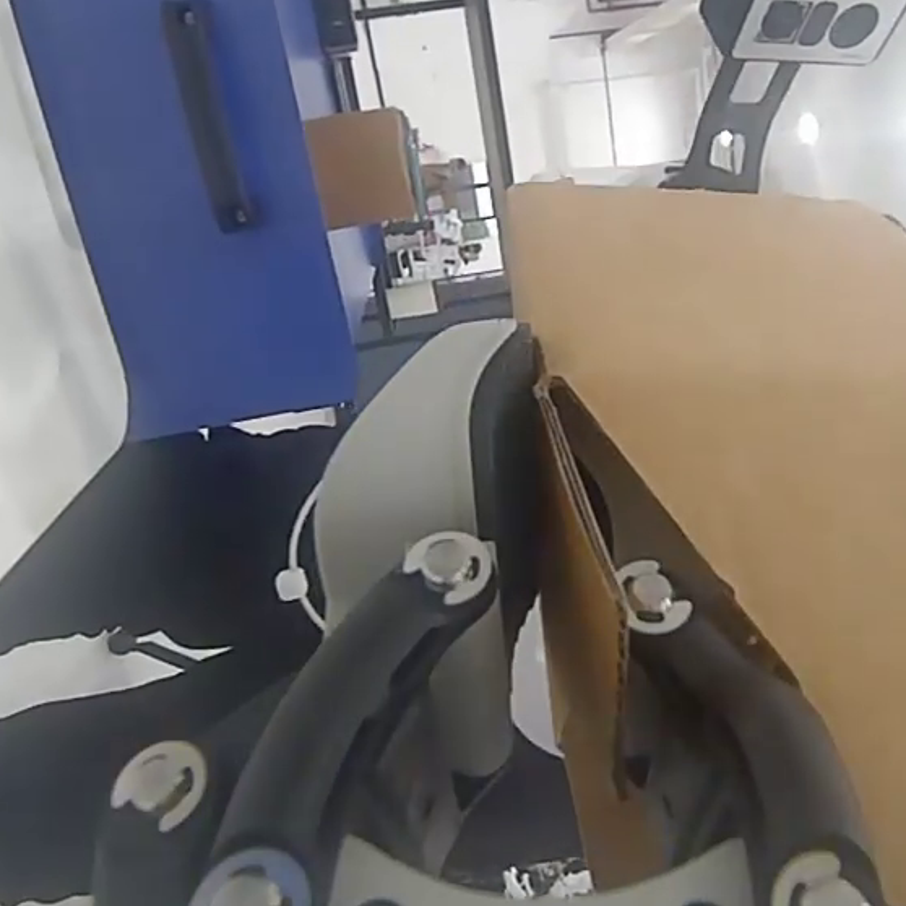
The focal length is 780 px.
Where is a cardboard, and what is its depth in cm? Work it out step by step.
Pixel: (358, 150)
Opposite edges: (353, 110), (369, 222)
Size in pixels = sqrt((369 - 353)^2 + (222 - 110)^2) = 113 px
True size ≈ 8.4 cm
Distance = focal length * true size / size in pixels = 780 * 8.4 / 113 = 58.0 cm
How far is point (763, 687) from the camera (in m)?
0.081
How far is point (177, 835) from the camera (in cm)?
6.6
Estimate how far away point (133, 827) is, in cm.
6.6
